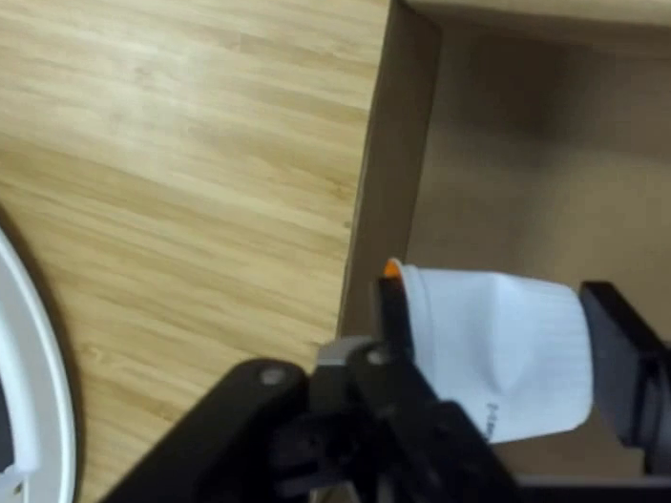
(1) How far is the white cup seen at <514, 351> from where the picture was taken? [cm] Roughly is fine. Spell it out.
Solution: Sixteen centimetres.
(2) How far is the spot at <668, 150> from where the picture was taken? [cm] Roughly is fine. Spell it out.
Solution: Twenty-four centimetres.
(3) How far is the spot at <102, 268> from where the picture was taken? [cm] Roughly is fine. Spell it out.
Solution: Thirty-two centimetres.
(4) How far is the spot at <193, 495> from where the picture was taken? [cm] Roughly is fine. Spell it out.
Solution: Nine centimetres.
